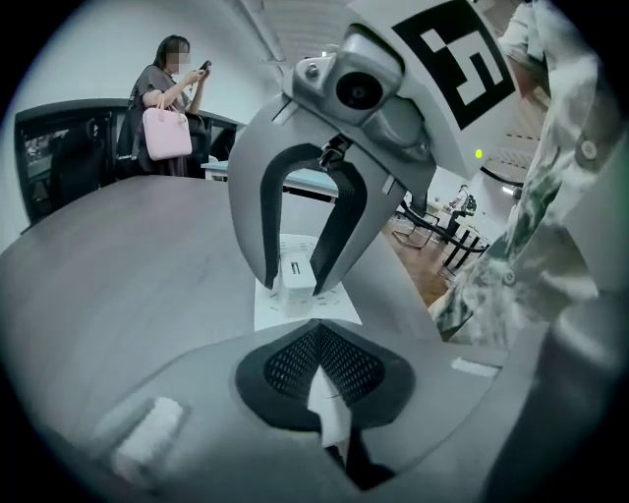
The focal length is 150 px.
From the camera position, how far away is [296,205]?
1.216ft

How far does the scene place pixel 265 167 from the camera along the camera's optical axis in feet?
0.272

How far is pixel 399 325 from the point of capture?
0.456 feet

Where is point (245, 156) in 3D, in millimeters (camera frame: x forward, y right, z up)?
(79, -43, 59)

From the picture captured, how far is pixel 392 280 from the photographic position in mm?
204

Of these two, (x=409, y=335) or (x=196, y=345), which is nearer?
(x=196, y=345)

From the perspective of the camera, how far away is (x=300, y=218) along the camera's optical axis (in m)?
0.306

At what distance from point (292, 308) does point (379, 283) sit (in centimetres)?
13.7

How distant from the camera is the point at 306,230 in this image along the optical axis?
26.8 centimetres

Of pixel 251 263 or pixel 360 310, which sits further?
pixel 360 310

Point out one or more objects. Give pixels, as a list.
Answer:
- standing person (166, 99)
- pink bag (164, 133)

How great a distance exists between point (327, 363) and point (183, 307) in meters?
0.124

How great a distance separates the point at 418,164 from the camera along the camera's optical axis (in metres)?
0.089

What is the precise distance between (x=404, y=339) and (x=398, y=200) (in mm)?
135

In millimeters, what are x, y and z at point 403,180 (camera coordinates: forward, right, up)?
(94, 66, 52)

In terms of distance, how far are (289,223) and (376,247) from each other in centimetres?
17.7

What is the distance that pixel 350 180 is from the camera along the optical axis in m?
0.098

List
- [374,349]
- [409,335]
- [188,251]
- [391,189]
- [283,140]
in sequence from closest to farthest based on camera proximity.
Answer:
1. [374,349]
2. [283,140]
3. [391,189]
4. [409,335]
5. [188,251]
